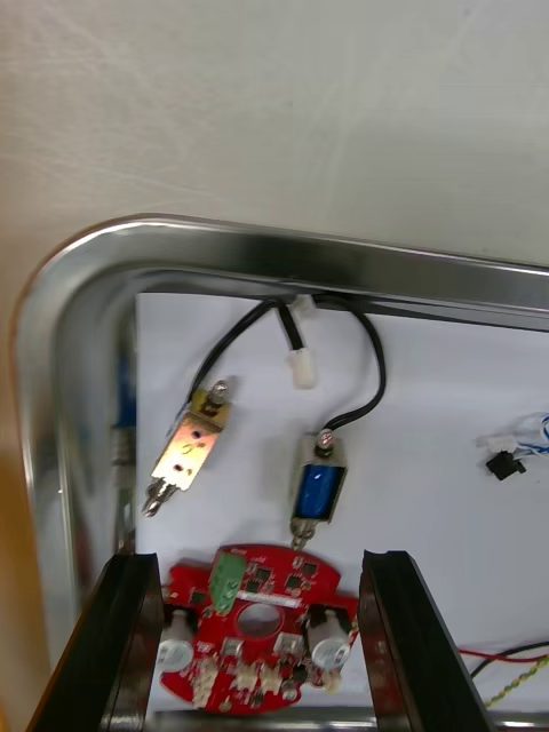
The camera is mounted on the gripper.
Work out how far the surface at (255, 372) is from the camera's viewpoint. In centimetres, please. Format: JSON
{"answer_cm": 14.9}
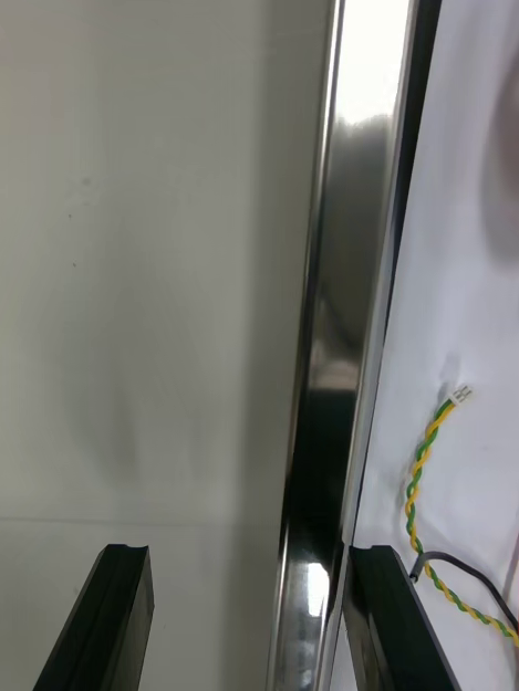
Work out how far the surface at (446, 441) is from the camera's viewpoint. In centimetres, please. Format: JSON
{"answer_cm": 11.0}
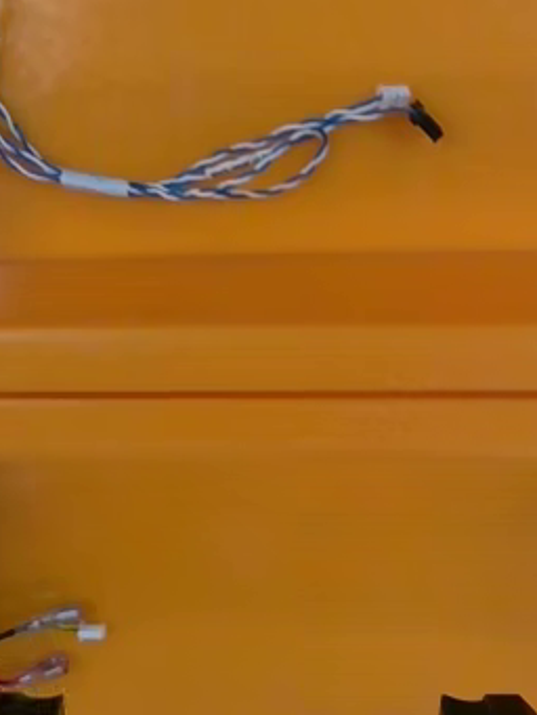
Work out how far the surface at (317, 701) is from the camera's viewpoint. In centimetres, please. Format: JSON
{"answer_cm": 28.2}
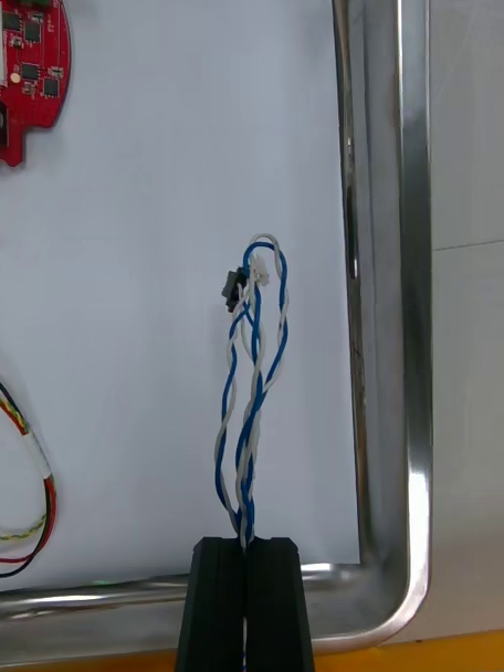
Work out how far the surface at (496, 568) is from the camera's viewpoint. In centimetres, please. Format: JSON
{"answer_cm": 22.7}
